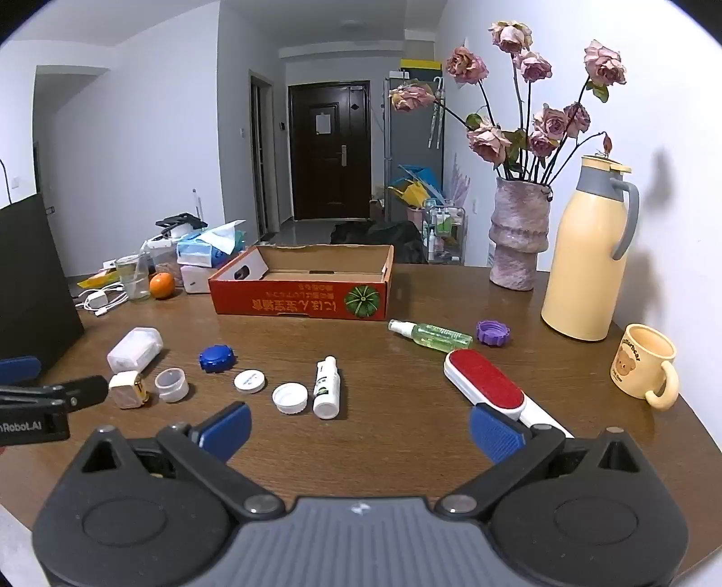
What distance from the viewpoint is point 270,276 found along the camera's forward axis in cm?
74.9

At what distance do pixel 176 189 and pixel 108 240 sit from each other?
1094mm

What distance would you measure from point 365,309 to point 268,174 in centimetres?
390.7

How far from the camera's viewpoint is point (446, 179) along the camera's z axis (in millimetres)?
2658

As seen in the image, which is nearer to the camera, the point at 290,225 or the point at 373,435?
the point at 373,435

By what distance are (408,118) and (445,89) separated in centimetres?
45.3

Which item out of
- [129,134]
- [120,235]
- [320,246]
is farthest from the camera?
[120,235]

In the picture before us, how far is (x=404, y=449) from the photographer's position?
0.32 meters

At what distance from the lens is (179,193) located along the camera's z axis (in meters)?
2.56

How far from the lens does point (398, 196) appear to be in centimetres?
280.2

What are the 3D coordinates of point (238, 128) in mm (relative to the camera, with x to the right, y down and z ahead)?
(-1221, -1936, 2722)

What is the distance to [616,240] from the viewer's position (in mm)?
401

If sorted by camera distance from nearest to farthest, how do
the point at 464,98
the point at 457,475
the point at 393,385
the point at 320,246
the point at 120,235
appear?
1. the point at 457,475
2. the point at 393,385
3. the point at 320,246
4. the point at 464,98
5. the point at 120,235

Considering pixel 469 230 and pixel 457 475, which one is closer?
pixel 457 475

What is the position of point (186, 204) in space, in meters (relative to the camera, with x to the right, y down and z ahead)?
(-1.604, -1.106, 2.614)

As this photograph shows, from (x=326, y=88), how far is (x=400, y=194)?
8.586 feet

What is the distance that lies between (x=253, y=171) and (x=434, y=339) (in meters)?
3.59

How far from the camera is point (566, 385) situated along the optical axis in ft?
1.30

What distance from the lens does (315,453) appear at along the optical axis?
12.71 inches

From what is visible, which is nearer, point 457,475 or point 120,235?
point 457,475

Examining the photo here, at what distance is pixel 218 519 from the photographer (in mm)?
48

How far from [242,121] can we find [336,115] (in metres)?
1.75

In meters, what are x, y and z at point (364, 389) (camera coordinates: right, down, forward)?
(0.003, 0.078, 0.409)
